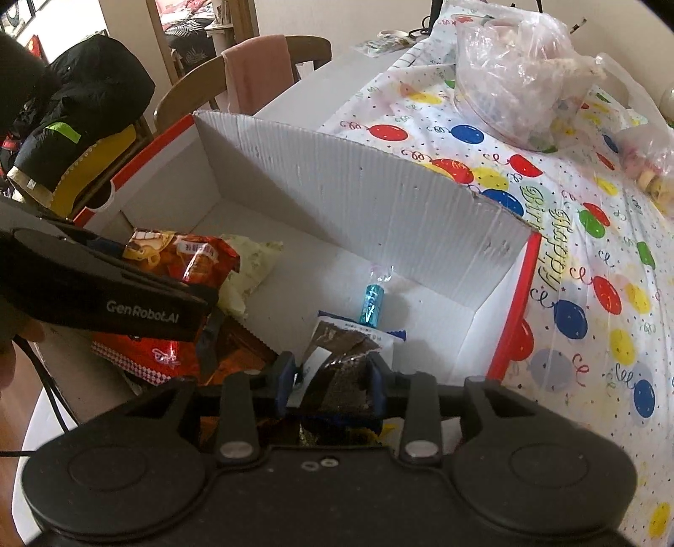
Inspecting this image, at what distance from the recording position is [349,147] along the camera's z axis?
0.182 meters

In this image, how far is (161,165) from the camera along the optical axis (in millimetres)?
217

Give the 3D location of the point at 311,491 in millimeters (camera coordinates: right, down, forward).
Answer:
(-3, 36, 46)

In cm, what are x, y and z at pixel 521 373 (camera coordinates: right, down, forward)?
(15.2, 6.9, 21.0)

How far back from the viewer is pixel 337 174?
206 millimetres

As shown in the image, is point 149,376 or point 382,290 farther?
point 382,290

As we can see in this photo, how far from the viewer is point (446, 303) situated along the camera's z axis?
0.240 metres

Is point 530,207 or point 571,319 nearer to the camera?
point 571,319

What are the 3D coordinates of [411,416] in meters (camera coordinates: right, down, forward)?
(0.020, 0.032, 0.070)

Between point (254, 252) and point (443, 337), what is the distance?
0.159 meters

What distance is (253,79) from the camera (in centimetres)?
55.4

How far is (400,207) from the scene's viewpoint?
0.652ft

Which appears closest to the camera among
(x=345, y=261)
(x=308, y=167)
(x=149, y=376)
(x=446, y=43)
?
(x=149, y=376)

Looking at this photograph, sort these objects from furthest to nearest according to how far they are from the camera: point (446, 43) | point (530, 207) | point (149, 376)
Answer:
point (446, 43) → point (530, 207) → point (149, 376)

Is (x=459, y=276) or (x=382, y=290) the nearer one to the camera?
(x=459, y=276)

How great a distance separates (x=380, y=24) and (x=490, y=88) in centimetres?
58.3

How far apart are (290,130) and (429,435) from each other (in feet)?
0.654

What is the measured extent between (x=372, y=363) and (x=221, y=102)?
2.163 feet

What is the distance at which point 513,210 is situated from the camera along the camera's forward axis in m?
0.292

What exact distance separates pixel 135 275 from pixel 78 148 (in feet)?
5.324

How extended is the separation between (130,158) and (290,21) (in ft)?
4.117

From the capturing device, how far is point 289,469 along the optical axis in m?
0.052

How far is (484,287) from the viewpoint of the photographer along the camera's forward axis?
0.677ft
